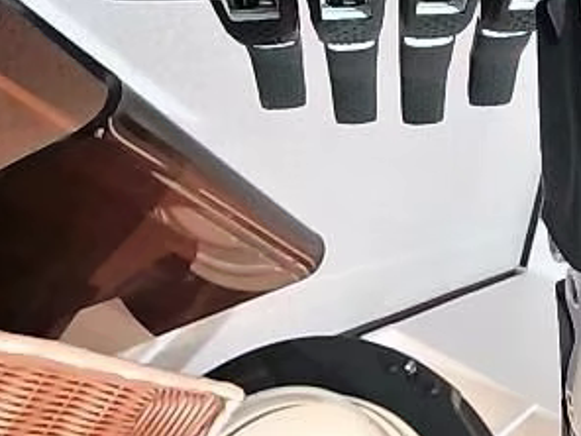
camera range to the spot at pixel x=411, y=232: 138 cm
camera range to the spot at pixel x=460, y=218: 152 cm
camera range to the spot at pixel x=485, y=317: 151 cm
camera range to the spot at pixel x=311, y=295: 120 cm
